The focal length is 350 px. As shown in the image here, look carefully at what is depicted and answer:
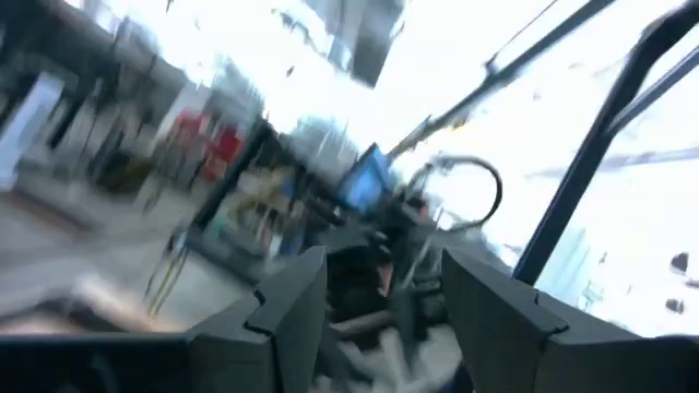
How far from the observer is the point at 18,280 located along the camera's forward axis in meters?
2.091

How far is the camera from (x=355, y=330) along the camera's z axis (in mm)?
322

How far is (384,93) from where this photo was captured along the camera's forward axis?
13.594 feet

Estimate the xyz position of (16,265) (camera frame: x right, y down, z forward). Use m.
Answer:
(-2.098, 0.413, 2.187)

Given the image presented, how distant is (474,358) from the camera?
0.082 metres

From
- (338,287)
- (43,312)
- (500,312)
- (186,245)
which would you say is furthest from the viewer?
(186,245)

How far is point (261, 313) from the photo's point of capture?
0.064m

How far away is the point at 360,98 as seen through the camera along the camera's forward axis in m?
4.134

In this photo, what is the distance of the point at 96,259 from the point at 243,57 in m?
2.500

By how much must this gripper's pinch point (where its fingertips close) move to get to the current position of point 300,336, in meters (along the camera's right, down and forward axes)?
(-0.021, 0.009, -0.037)

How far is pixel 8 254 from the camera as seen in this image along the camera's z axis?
7.336ft

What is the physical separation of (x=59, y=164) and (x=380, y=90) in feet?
11.714

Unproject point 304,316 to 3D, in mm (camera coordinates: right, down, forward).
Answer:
(-10, 24, 74)

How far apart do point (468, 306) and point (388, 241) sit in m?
0.304

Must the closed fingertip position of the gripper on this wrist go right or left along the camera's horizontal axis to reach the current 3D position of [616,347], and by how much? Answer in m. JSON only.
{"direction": "right", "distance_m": 0.023}

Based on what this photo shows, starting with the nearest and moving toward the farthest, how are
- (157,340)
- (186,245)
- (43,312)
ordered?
(157,340) → (43,312) → (186,245)

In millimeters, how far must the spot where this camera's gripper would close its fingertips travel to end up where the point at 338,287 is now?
224

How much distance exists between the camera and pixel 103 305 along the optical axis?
73.8 centimetres

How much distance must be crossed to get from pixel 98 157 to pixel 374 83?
10.357ft

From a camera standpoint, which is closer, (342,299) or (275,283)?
(275,283)

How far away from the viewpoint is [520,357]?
64 mm

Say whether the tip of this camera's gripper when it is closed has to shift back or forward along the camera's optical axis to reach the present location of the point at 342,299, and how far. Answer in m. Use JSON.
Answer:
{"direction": "forward", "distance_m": 0.214}

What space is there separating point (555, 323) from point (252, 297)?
0.056 metres

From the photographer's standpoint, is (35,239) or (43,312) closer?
(43,312)

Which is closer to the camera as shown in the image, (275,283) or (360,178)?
(275,283)

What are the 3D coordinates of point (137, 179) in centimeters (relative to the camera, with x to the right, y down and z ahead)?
(-243.6, -22.8, 396.6)

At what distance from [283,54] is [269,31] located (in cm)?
27.9
